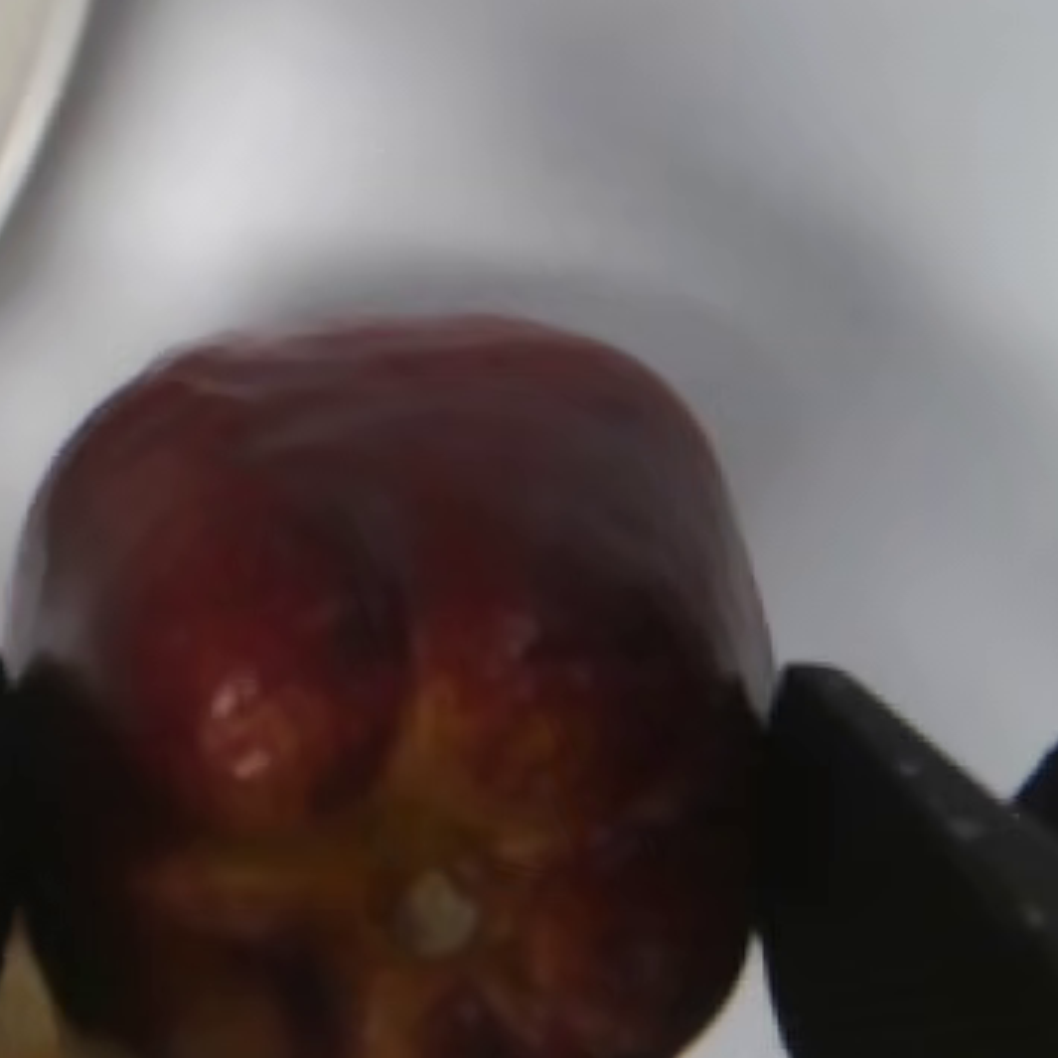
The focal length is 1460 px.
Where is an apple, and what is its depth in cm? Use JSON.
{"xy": [397, 704], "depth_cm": 9.0}
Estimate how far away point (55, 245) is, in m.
0.16
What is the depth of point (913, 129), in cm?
16.5
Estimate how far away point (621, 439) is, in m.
0.11
